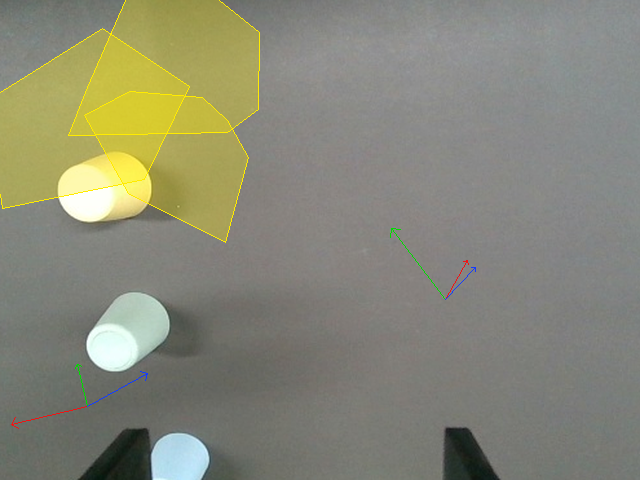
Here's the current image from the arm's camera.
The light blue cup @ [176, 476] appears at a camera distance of 575 mm.
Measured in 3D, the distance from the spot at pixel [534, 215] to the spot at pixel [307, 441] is 404 mm.
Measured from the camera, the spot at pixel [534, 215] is 586 mm away.
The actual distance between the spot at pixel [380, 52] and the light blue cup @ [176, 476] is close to 537 mm.
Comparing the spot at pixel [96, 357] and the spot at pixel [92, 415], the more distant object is the spot at pixel [92, 415].
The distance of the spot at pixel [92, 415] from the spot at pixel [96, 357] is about 169 mm.
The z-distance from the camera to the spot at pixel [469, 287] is 605 mm.
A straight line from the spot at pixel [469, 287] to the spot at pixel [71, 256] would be 480 mm long.
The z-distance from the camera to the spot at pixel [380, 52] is 549 mm.
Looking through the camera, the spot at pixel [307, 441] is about 647 mm away.
